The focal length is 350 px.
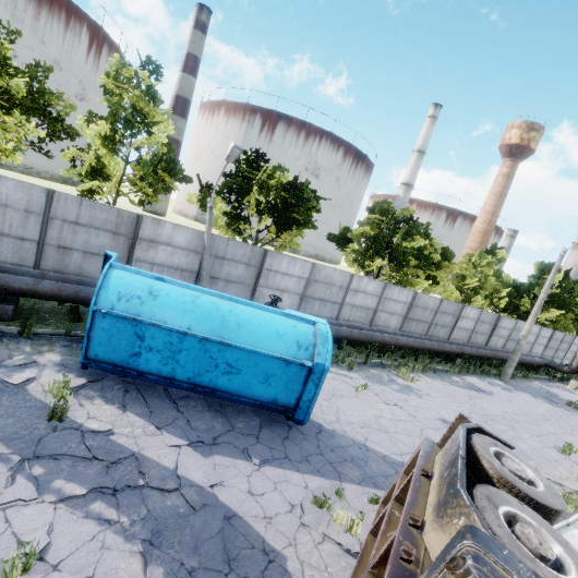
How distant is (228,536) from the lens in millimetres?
5436

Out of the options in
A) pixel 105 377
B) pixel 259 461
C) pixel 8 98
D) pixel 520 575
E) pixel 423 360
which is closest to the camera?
pixel 520 575

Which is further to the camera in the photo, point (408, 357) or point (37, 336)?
point (408, 357)

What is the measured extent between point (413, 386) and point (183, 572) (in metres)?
13.2

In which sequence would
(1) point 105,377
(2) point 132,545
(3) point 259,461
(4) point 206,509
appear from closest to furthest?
(2) point 132,545, (4) point 206,509, (3) point 259,461, (1) point 105,377

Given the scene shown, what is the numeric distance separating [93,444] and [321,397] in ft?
23.3

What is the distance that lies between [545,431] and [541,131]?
84.4 m

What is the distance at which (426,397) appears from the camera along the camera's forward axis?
14970 mm

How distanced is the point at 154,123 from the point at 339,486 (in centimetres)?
1733

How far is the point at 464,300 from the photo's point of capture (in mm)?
30569

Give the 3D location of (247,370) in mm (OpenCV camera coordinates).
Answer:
(-1009, 1954, 8280)

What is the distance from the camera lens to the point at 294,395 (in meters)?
8.59

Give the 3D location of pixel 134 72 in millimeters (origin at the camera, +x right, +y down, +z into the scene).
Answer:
(-7240, -10114, 16424)

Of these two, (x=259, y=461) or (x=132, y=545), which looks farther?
(x=259, y=461)

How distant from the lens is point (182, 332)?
7.80 m

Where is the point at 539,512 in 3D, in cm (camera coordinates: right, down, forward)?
(301, 269, 421)

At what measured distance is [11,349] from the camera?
8462 mm

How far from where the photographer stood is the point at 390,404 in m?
12.9

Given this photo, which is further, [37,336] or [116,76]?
[116,76]

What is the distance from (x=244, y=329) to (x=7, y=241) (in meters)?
9.38

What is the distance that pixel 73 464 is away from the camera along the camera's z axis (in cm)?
575

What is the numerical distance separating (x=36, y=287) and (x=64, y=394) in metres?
4.36

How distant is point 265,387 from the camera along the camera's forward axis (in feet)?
27.8
